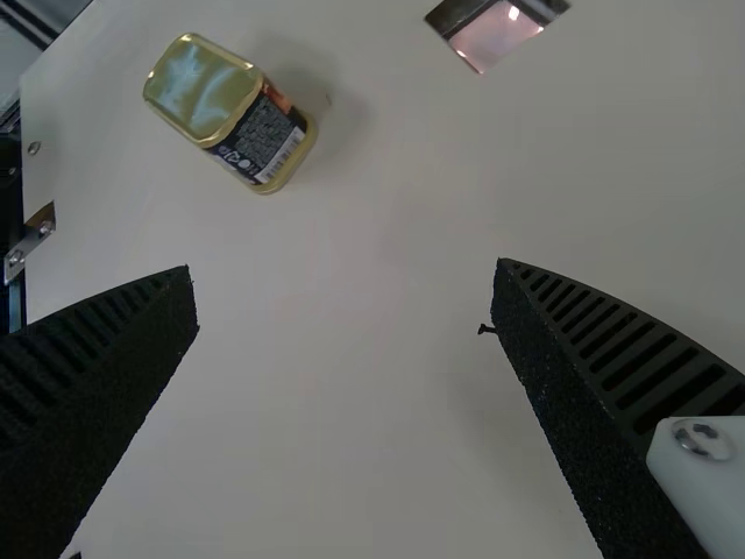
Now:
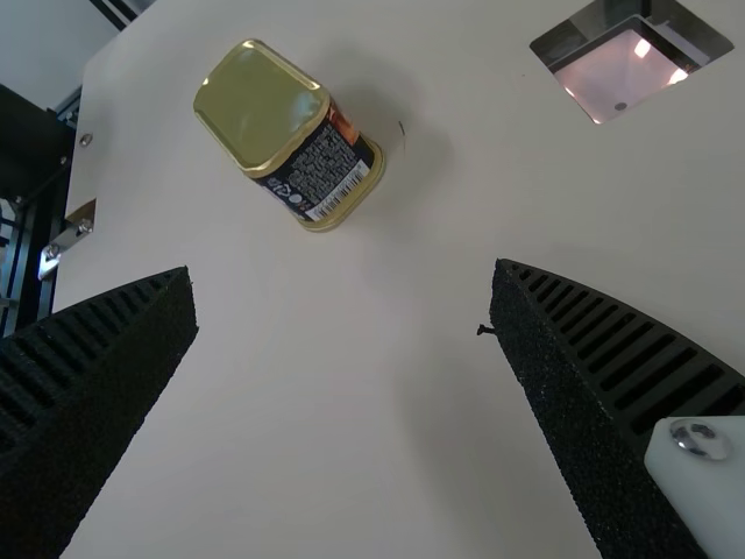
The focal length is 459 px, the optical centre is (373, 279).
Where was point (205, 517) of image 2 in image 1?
[199, 443]
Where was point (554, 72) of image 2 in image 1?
[448, 39]
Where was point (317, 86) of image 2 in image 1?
[250, 66]
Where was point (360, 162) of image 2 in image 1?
[295, 128]
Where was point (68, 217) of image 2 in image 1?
[27, 222]
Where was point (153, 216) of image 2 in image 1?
[113, 207]
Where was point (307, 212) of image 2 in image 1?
[256, 176]
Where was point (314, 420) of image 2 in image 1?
[283, 344]
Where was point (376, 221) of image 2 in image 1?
[315, 177]
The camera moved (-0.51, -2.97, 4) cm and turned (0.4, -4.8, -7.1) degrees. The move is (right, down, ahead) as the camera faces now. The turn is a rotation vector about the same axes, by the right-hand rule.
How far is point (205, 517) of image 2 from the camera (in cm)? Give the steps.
Match in image 1: (199, 443)
Lens distortion: small
Corrected for the turn = (199, 443) rotated by (-0.4, 4.8, 7.1) degrees = (223, 422)
Shift in y = 422 - 517 = -95 px
Pixels from centre = 422 - 279 = 143 px
Depth = (focal length * move down - pixels from centre * move ahead) / shift = (459 * (-2.97) - 143 * 4) / (-95) = (-1363.23 - 572) / (-95) = -1935.23 / (-95) = 20.4 cm
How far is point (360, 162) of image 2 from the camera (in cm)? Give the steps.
Match in image 1: (295, 128)
Lens distortion: small
Corrected for the turn = (295, 128) rotated by (-0.4, 4.8, 7.1) degrees = (353, 127)
Shift in y = 127 - 162 = -35 px
Pixels from centre = 127 - 279 = -152 px
Depth = (focal length * move down - pixels from centre * move ahead) / shift = (459 * (-2.97) - (-152) * 4) / (-35) = (-1363.23 - (-608)) / (-35) = -755.23 / (-35) = 21.6 cm
